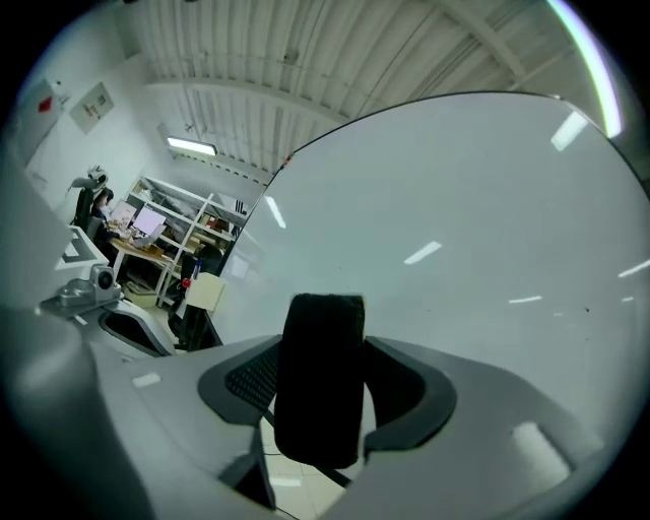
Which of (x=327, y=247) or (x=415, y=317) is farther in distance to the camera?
(x=327, y=247)

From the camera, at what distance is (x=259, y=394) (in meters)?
0.07

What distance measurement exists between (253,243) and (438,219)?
1.571 ft

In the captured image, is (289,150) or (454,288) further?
(289,150)

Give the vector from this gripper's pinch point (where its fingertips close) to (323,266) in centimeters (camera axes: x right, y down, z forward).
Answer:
(0.2, -4.2, 14.1)

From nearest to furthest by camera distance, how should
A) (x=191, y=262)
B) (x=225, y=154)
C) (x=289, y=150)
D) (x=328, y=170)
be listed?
1. (x=328, y=170)
2. (x=191, y=262)
3. (x=289, y=150)
4. (x=225, y=154)

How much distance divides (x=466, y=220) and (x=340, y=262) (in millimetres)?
181

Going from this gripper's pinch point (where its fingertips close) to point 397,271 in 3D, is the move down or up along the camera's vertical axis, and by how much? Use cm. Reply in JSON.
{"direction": "up", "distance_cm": 3.9}

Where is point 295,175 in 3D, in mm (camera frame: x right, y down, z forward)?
(-121, -328, 544)

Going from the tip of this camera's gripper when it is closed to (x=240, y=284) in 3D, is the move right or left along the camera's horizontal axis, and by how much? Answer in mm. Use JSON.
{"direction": "left", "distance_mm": 236}

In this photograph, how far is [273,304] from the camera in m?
0.28

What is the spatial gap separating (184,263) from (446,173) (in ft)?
5.37

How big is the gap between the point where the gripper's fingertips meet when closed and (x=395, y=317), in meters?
0.10

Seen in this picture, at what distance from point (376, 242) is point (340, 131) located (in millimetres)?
613

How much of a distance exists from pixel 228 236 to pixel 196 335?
6.618 ft

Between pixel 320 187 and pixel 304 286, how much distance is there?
0.879 feet

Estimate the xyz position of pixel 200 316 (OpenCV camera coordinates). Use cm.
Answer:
(-51.3, 23.1, 50.3)

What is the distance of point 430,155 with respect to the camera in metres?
0.22

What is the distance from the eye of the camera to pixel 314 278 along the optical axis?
0.25m

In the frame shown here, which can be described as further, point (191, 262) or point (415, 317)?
point (191, 262)

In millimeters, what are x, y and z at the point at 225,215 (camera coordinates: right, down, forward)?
(-1874, -823, 2514)

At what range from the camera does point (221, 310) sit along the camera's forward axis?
16.11 inches

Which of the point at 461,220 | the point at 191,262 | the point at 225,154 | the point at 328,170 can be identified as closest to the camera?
the point at 461,220

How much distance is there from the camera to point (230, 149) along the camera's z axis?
2310mm

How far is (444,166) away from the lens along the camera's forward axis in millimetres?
197

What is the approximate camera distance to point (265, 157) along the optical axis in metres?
2.39

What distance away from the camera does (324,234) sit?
0.28 metres
